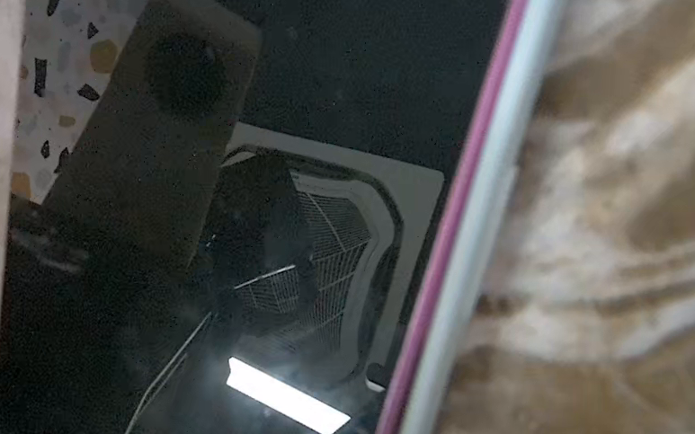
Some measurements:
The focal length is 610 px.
**Question:** From the camera, how far is the surface at [656, 173]? Measure in metres.
**Answer:** 0.073 m

**Question:** What's the distance to the surface at [310, 198] from the camera position? Measure in metres.
**Answer:** 0.084 m

**Question:** Tell me how far into the scene the surface at [341, 362] sits, measured from the camera. Measure in metres.
**Answer:** 0.083 m

**Question:** What distance is the surface at [475, 124] from the camera at? Measure in metres.
**Answer:** 0.075 m

**Question:** In this picture, how far from the camera is the surface at [472, 99]? Measure in metres.
**Answer:** 0.074 m

**Question:** Tell me the distance between the camera and the surface at [580, 420]. Measure in metres.
**Answer:** 0.078 m

**Question:** What distance is the surface at [506, 120] from the camera at? Measure in metres.
**Answer:** 0.075 m

